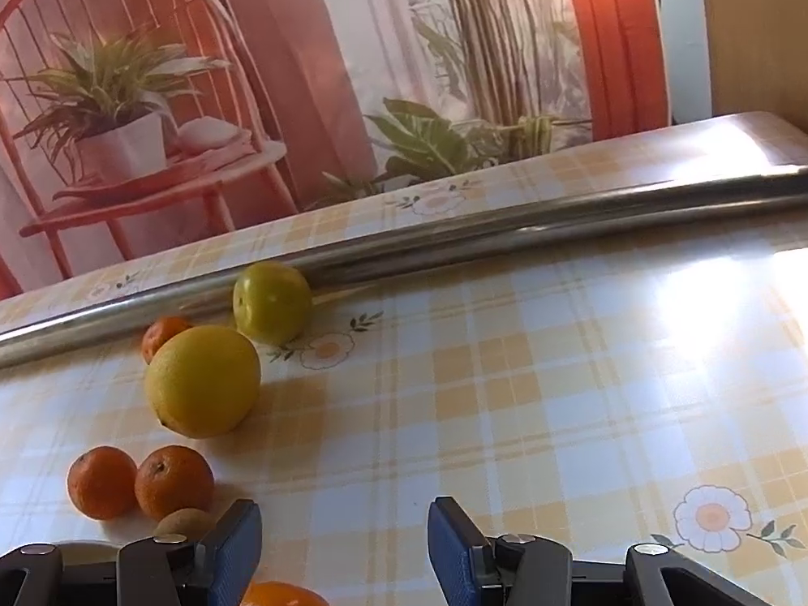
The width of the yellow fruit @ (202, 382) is 6cm.
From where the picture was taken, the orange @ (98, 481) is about 27cm away.
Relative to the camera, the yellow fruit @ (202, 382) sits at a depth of 28cm.
